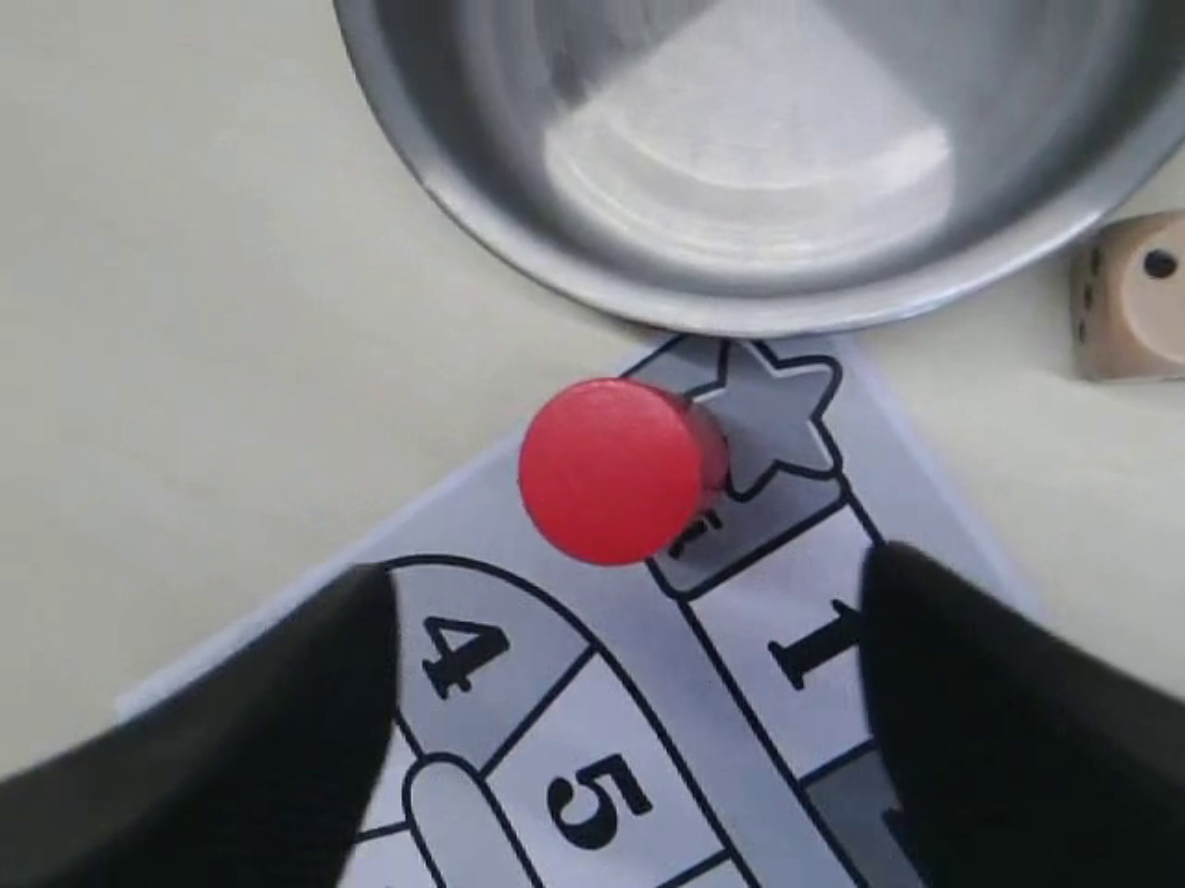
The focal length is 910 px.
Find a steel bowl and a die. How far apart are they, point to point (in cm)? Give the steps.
Steel bowl: at (741, 298), depth ≈ 17.2 cm
Die: at (1134, 298), depth ≈ 16.7 cm
Gap across the image ≈ 7.0 cm
Depth gap = 17.2 − 16.7 = 0.5 cm
Total distance = √(gap across the image² + depth gap²) = √(7.0² + 0.5²) = 7.0 cm
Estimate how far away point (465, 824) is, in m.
0.225
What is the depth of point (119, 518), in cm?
24.8
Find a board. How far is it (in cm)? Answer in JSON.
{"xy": [558, 742], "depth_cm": 22.0}
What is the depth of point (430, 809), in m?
0.227
